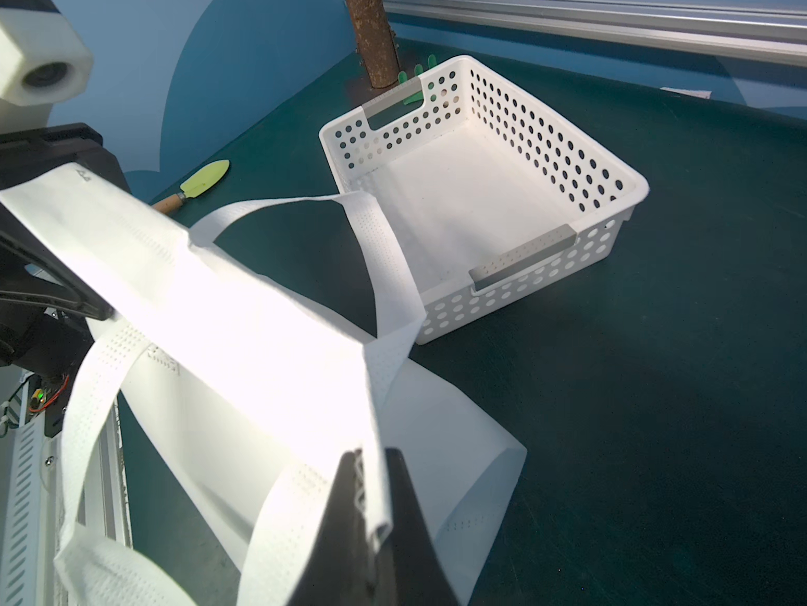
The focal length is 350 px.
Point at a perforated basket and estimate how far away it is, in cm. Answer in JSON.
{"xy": [507, 200], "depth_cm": 39.9}
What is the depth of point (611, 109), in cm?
43.3
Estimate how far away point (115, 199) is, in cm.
15.9
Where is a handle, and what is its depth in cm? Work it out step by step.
Pixel: (552, 242)
Opposite edges: (473, 281), (576, 231)
Span in the image = √((576 − 473)² + (281 − 231)²) = 114 px
Actual span ≈ 8.0 cm
Distance from the camera = focal length × actual span ÷ span in the image = 350 × 8.0 ÷ 114 = 24.6 cm
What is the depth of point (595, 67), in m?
0.486
